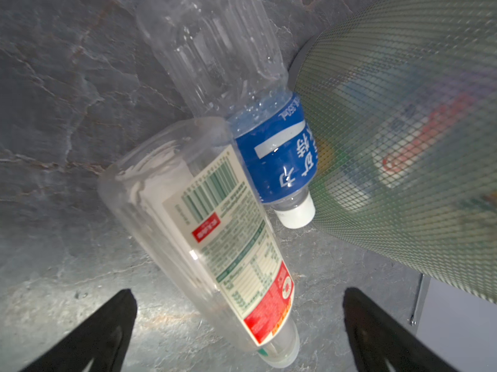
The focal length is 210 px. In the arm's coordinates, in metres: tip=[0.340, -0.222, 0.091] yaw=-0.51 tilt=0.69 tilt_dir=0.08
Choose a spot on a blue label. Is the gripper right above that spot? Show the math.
Blue label: pixel (274, 154)
Spot straight below the gripper: (225, 293)
Offset right in the image ≈ 0.036 m
Offset up in the image ≈ 0.063 m
Image right, in the arm's axes = (cos(yaw), sin(yaw)) = (cos(-0.51), sin(-0.51)) = (0.873, -0.488)
Image up, in the arm's axes = (-sin(yaw), cos(yaw)) = (0.488, 0.873)
Move = offset right · image right + offset up · image up = 0.036 · (0.873, -0.488) + 0.063 · (0.488, 0.873) = (0.062, 0.037) m
Goal = tip + move = (0.340, -0.222) + (0.062, 0.037) = (0.402, -0.185) m
Length of the move = √(0.062² + 0.037²) = 0.072 m
Lined up (within 0.02 m)? 0.072 ≥ 0.02, so no
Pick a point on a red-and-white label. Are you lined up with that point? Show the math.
Red-and-white label: pixel (223, 241)
Spot straight below the gripper: (225, 293)
Offset right in the image ≈ -0.003 m
Offset up in the image ≈ 0.027 m
Image right, in the arm's axes = (cos(yaw), sin(yaw)) = (cos(-0.51), sin(-0.51)) = (0.873, -0.488)
Image up, in the arm's axes = (-sin(yaw), cos(yaw)) = (0.488, 0.873)
Move = offset right · image right + offset up · image up = -0.003 · (0.873, -0.488) + 0.027 · (0.488, 0.873) = (0.011, 0.025) m
Goal = tip + move = (0.340, -0.222) + (0.011, 0.025) = (0.351, -0.197) m
Length of the move = √(0.011² + 0.025²) = 0.027 m
Lined up (within 0.02 m)? 0.027 ≥ 0.02, so no
